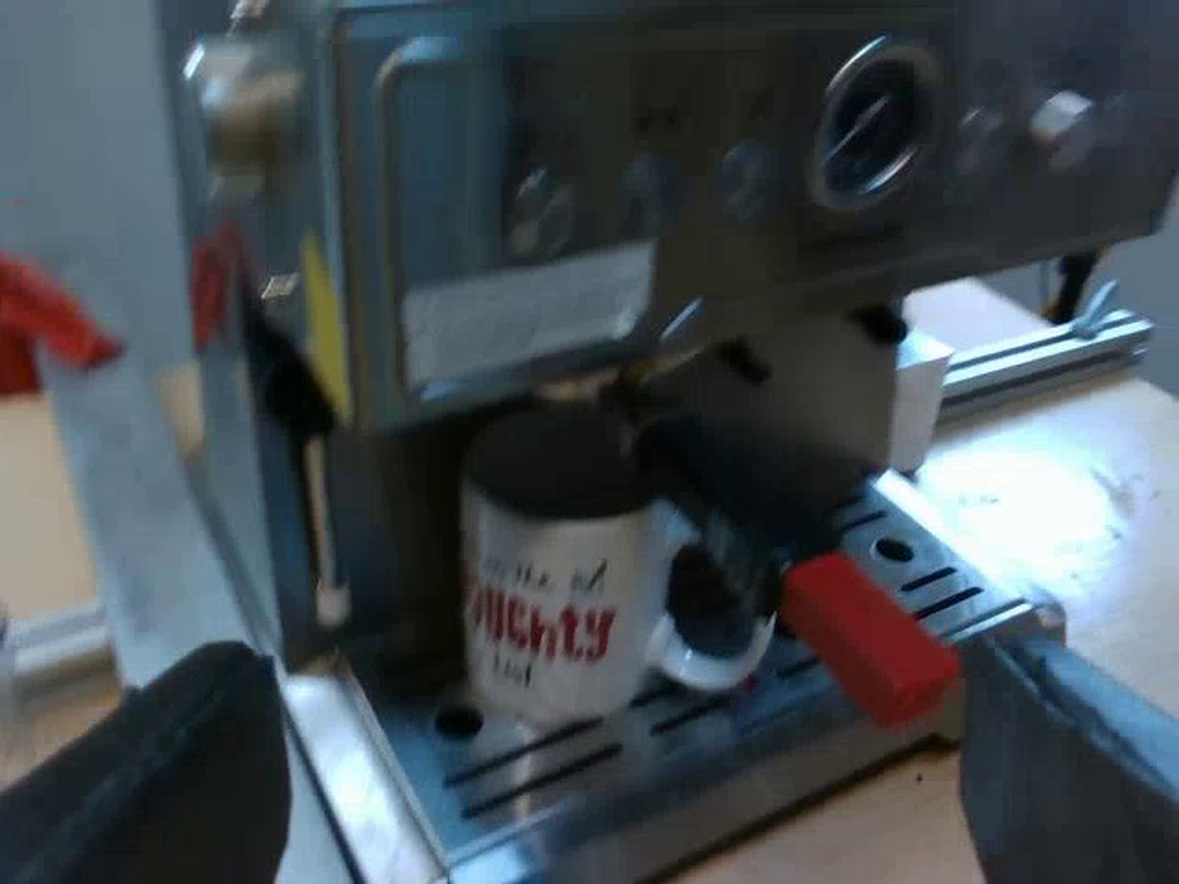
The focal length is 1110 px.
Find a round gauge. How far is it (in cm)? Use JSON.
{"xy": [875, 126], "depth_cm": 31.2}
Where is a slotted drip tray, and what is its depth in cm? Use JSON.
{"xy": [608, 774], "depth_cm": 40.6}
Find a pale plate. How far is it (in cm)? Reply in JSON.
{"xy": [525, 314], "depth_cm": 28.4}
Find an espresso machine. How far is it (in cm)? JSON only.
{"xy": [608, 201], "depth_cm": 27.9}
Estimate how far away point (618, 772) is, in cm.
40.7
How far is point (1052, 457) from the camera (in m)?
0.691
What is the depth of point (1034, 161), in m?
0.352
